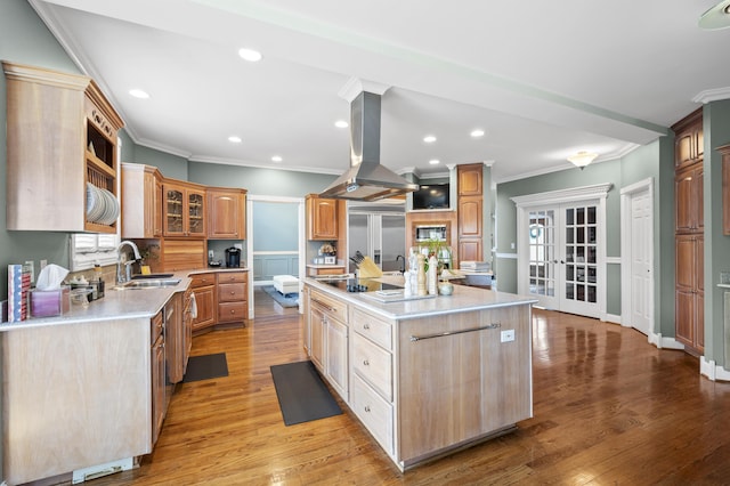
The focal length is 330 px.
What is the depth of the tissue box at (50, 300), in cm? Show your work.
Edge pixels: (30, 302), (70, 302)
Actual span: about 21.2 cm
Apparent span = 70 - 30 = 40 px
Distance = focal length * actual span / apparent span = 330 * 21.2 / 40 = 174.9 cm
